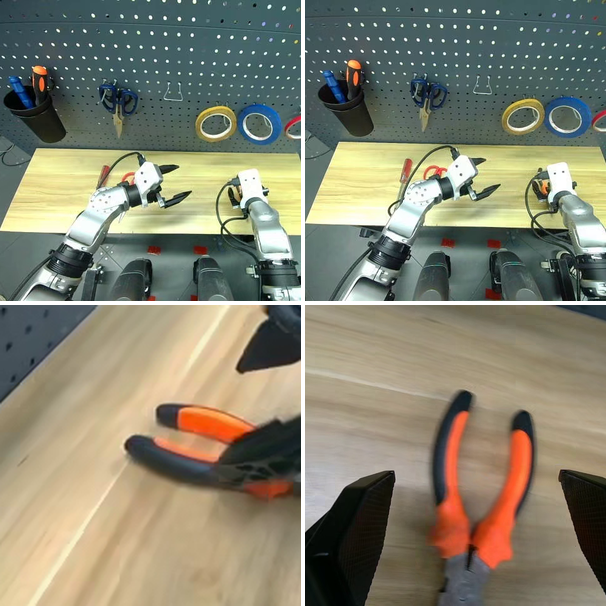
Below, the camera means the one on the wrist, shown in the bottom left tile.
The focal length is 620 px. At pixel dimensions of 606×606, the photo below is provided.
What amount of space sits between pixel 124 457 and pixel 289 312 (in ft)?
0.564

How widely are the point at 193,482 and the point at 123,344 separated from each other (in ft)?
0.541

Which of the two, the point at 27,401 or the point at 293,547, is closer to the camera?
the point at 293,547

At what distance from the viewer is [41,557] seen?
30.6 cm

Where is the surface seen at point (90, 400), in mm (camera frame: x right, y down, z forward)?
(-40, -36, 406)

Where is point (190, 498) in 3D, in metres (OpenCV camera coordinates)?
(0.021, 0.024, 0.335)

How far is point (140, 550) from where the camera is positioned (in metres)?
0.309

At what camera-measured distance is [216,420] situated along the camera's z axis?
1.189ft

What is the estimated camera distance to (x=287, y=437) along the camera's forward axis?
285mm

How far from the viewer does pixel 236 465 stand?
311 mm

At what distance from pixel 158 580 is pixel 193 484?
65 mm

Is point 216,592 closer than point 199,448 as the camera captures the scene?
Yes

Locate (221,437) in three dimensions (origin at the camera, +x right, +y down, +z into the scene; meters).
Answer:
(0.041, -0.010, 0.364)

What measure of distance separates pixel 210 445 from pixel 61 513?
0.322 feet

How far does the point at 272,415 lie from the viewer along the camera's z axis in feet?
1.277

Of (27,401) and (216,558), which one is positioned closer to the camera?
(216,558)

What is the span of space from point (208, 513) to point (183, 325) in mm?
199

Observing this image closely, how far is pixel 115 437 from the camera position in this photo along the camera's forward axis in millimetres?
374

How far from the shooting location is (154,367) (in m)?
0.433

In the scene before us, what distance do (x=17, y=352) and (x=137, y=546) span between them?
0.565 ft

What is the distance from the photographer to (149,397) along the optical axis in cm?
40.5
